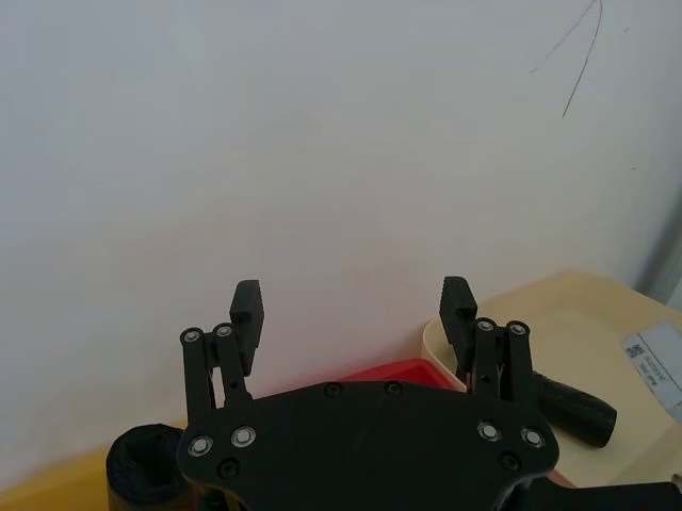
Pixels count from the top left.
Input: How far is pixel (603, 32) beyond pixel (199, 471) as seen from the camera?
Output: 32.7 cm
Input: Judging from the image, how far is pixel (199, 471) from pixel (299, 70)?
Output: 23.8 cm
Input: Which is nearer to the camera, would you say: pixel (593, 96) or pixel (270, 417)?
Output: pixel (270, 417)
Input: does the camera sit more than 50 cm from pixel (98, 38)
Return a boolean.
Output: false
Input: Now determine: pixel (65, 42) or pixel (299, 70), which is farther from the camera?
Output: pixel (299, 70)
